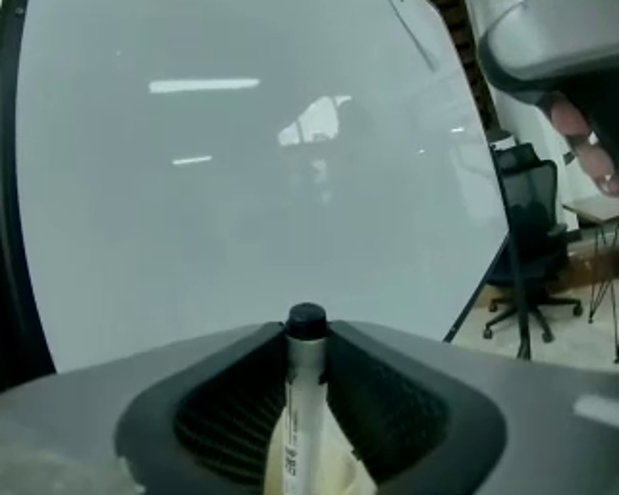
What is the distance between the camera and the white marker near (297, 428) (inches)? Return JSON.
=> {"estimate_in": 4.9}
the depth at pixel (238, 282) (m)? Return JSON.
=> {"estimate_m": 0.217}
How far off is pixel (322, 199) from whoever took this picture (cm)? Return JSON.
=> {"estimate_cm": 29.3}
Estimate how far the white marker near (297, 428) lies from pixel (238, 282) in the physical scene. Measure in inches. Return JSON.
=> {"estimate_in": 4.6}
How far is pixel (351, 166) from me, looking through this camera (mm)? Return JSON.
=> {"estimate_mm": 332}
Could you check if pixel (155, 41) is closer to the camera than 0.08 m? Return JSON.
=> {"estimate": false}
